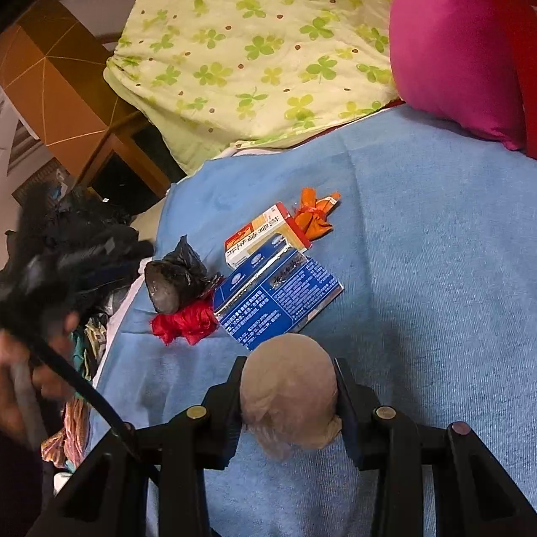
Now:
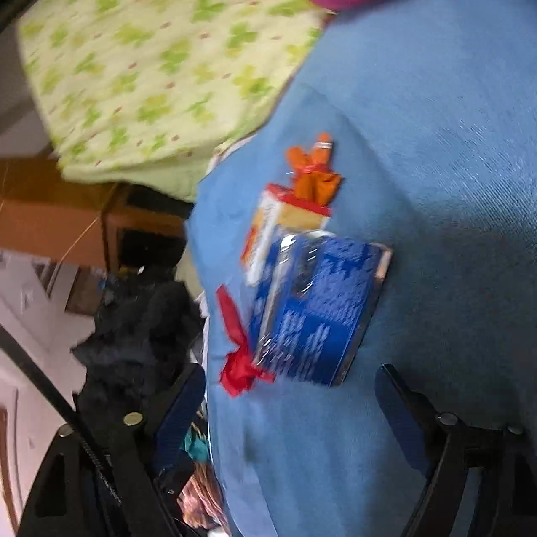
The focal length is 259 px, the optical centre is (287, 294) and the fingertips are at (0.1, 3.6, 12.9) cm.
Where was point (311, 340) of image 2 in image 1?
[264, 318]
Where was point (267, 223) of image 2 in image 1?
[266, 228]
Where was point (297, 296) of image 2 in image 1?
[271, 284]
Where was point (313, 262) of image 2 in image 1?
[294, 269]
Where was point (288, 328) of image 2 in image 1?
[253, 302]
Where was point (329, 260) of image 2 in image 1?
[303, 272]
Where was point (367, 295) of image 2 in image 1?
[314, 306]
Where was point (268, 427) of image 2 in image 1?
[178, 379]
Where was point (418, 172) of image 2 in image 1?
[383, 251]
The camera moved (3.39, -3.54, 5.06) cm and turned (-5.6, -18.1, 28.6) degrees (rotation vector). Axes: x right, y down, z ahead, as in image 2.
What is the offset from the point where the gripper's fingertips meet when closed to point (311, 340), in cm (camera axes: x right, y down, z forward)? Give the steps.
Same point in image 1: (264, 318)
Lens distortion: small
Corrected for the turn = (264, 318) rotated by (5.6, 18.1, -28.6) degrees = (352, 282)
Parallax in y = 282 - 340 = -58 px
Pixels from centre = 282 - 294 = -12 px
Depth = (focal length * move down - pixels from centre * move ahead) / parallax = (259 * (-3.54) - (-12) * 5.06) / (-58) = (-916.86 - (-60.72)) / (-58) = -856.14 / (-58) = 14.8 cm
Right of the camera = (x - centre x) * depth / focal length = (311 - 287) * 14.8 / 259 = 1.4 cm
Down from the camera = (y - centre y) * depth / focal length = (340 - 294) * 14.8 / 259 = 2.6 cm
Offset = (right, down, depth) - fingertips = (1.4, 2.6, 14.8) - (0.1, 3.6, 12.9) = (1.3, -1.0, 1.9) cm
Between the fingers? no
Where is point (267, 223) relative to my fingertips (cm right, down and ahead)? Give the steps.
Same point in image 1: (266, 228)
Lens distortion: small
Corrected for the turn = (266, 228) rotated by (5.6, 18.1, -28.6) degrees = (309, 199)
Parallax in x = 309 - 267 = 42 px
Pixels from centre = 309 - 287 = 22 px
Depth = (focal length * move right - pixels from centre * move ahead) / parallax = (259 * 3.39 - 22 * 5.06) / 42 = (878.01 - 111.32) / 42 = 766.69 / 42 = 18.3 cm
Right of the camera ~ -1.5 cm
Down from the camera ~ -5.2 cm
Offset = (right, down, depth) - fingertips = (-1.5, -5.2, 18.3) - (0.1, 3.6, 12.9) = (-1.6, -8.8, 5.4) cm
Between the fingers? no
